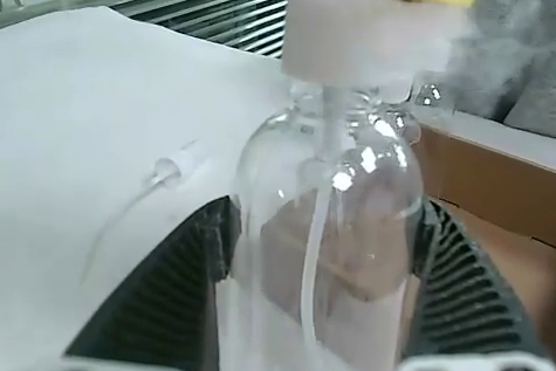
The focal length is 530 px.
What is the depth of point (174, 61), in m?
0.566
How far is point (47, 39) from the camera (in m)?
0.603
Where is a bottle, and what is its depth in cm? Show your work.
Pixel: (328, 191)
Endpoints: (234, 250), (411, 257)
Size in the image = √((411 - 234)² + (257 - 250)²) = 177 px
Actual size ≈ 4.1 cm
Distance = focal length × actual size / size in the image = 530 × 4.1 / 177 = 12.3 cm
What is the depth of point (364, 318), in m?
0.124
